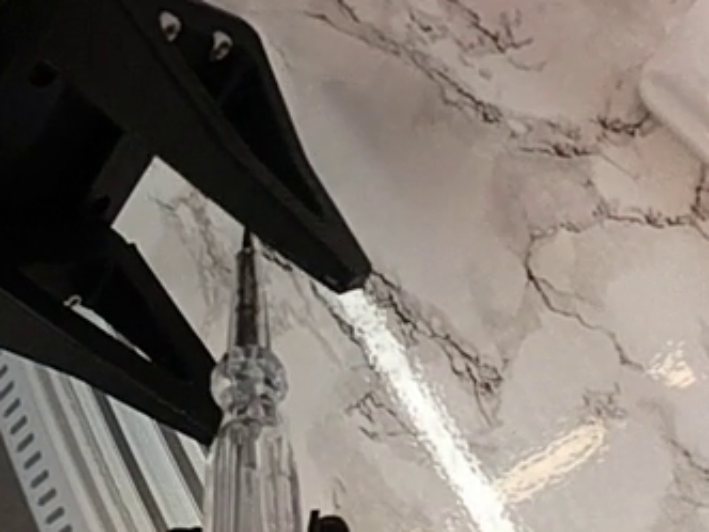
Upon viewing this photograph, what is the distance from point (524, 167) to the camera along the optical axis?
0.839 feet

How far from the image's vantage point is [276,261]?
0.985 feet

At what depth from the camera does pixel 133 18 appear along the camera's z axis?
0.412 ft

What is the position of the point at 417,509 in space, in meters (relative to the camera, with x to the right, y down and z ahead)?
(0.025, 0.090, 0.263)

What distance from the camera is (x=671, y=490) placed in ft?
0.731

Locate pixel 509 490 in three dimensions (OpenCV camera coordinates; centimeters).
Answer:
(5.5, 7.8, 24.8)

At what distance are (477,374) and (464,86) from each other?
0.344 ft

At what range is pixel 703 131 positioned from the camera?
211 millimetres

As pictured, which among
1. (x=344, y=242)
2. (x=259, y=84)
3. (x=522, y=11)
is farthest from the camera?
(x=522, y=11)

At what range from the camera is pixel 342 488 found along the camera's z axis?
278 mm

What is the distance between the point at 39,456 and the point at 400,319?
0.215 metres

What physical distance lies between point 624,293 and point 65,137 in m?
0.180

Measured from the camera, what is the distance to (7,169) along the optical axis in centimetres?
15.4

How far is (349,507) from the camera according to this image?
0.276 meters

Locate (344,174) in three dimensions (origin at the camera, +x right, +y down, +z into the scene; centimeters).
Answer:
(-0.4, -3.6, 28.9)

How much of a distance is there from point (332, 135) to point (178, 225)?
85 millimetres

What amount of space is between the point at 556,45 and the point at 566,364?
0.365 feet

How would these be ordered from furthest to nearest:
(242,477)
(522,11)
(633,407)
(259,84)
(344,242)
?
1. (522,11)
2. (633,407)
3. (259,84)
4. (344,242)
5. (242,477)

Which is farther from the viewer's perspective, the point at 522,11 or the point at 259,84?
the point at 522,11

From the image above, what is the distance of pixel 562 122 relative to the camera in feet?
0.820

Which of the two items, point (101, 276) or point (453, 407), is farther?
point (453, 407)

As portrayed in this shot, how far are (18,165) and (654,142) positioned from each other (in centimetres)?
19.7

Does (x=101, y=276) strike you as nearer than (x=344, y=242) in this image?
No
